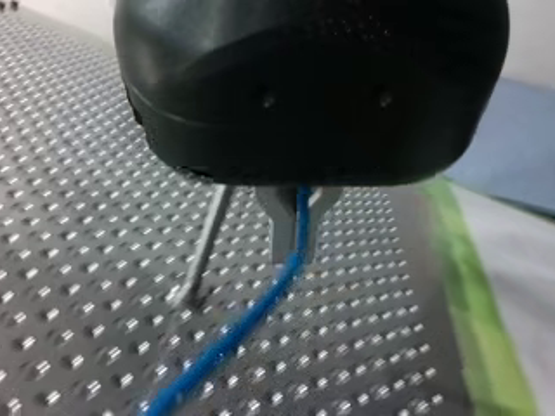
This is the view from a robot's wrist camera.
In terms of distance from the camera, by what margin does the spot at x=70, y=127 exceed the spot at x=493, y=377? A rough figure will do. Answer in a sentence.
My estimate is 9 cm.

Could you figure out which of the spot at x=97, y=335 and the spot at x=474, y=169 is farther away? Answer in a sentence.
The spot at x=474, y=169 is farther.

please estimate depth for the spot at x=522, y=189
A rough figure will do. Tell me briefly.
Somewhere near 73 cm.

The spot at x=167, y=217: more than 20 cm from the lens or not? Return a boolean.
true

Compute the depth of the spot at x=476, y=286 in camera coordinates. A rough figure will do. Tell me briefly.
Roughly 40 cm.

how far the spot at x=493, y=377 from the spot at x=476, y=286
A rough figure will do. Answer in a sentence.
I'd say 11 cm.

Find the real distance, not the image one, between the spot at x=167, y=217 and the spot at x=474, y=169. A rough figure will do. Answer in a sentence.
The distance is about 55 cm.

